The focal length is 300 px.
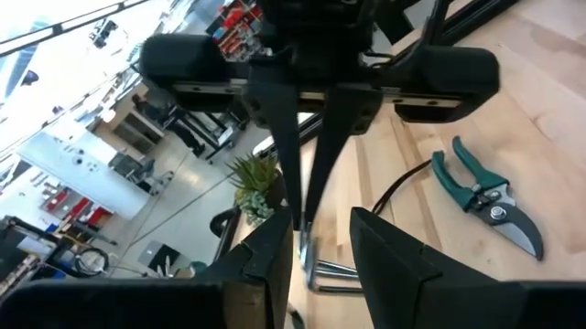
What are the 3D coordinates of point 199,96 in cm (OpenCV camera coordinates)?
(-6.6, -4.9, 20.3)

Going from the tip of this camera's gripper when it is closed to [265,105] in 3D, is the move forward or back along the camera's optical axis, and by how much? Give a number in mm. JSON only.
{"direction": "forward", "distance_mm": 47}

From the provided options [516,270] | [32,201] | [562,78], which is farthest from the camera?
[32,201]

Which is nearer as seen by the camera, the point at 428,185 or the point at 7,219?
the point at 428,185

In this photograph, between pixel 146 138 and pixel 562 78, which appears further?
pixel 146 138

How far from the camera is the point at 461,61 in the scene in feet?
0.481

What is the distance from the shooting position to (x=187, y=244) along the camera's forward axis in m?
3.116

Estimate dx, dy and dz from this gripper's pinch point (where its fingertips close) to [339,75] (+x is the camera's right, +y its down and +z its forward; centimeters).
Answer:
(1.4, -7.0, 5.4)

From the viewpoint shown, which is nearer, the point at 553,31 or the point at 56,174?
the point at 553,31

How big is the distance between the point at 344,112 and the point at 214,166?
13.879 ft

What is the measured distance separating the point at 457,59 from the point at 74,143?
5.847 m

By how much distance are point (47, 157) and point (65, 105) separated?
84.5 cm

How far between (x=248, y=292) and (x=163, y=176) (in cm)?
590.0

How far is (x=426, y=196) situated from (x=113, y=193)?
5637mm

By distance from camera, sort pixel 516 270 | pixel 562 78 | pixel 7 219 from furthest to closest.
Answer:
1. pixel 7 219
2. pixel 562 78
3. pixel 516 270

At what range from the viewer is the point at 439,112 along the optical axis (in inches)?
7.68

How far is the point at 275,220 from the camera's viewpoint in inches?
3.58

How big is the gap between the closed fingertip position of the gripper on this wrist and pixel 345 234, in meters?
0.312

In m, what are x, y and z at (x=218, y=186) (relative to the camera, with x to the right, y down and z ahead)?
(-0.937, 0.239, 3.600)

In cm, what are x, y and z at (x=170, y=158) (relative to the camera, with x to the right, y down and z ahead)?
(-232.1, -16.1, 549.7)

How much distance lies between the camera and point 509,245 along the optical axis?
0.841 ft

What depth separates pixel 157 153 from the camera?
17.863 feet

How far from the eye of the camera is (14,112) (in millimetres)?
4196

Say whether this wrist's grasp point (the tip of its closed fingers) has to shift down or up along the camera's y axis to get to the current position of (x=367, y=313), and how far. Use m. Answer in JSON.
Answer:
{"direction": "down", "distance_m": 0.134}

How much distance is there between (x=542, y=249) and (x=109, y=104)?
225.86 inches

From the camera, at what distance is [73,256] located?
2761 mm

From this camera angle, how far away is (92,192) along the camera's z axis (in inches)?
188.23
